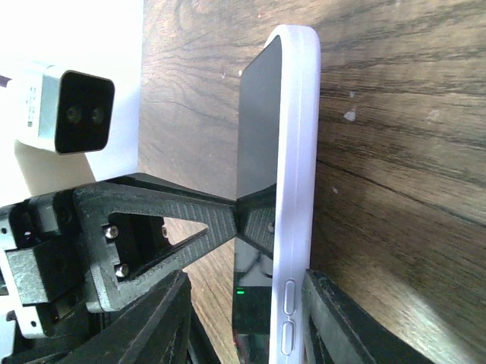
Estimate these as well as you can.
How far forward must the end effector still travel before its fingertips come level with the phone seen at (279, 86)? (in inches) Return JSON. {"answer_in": 0.9}
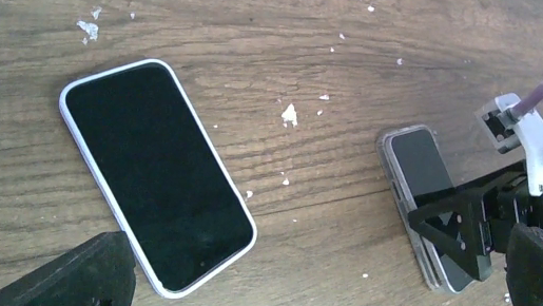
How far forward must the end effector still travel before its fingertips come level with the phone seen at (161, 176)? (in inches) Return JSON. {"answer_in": 6.0}
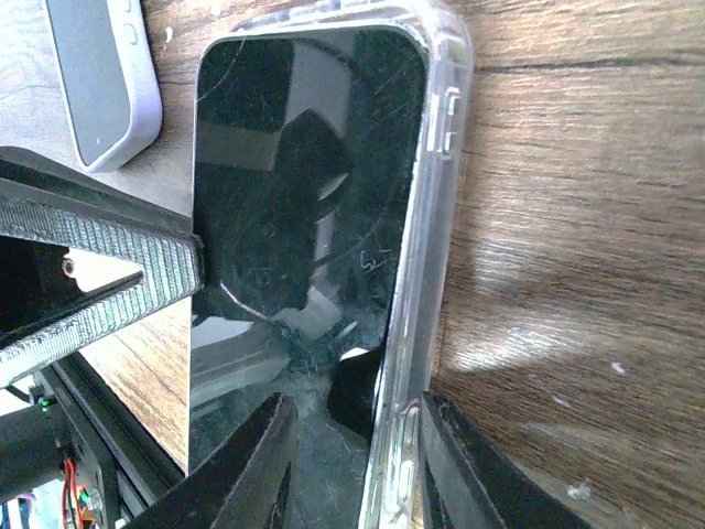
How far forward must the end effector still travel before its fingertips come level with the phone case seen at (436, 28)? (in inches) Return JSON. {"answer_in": 0.5}
